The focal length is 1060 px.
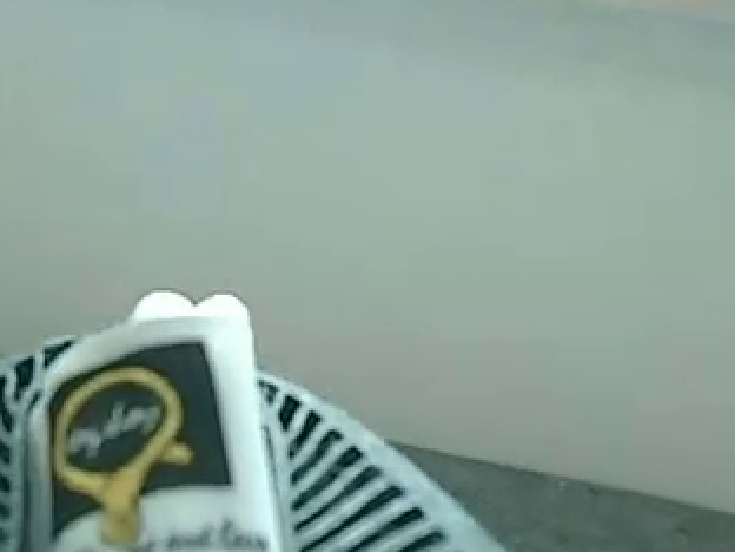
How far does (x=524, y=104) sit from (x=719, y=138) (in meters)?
0.086

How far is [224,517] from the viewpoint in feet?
0.312

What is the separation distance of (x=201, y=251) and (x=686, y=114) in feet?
0.756

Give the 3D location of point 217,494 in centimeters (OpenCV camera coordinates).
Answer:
(-1.3, 1.9, 9.7)

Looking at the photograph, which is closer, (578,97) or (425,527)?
(425,527)

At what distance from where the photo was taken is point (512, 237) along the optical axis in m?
0.509

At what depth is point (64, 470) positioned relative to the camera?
0.100 metres

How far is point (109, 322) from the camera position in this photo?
53.4 cm

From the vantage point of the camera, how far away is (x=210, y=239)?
0.512m

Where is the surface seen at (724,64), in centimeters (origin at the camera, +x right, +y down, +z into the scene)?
(15.2, -9.1, 47.2)

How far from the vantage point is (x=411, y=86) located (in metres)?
0.476

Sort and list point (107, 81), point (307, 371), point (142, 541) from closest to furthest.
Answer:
point (142, 541)
point (107, 81)
point (307, 371)

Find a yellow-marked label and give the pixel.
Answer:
(147, 496)

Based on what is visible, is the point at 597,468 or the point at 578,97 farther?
the point at 597,468

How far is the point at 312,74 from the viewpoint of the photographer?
47.3cm

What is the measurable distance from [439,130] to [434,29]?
4.8cm

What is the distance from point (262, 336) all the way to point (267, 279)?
0.105ft

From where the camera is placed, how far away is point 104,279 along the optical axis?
20.61 inches
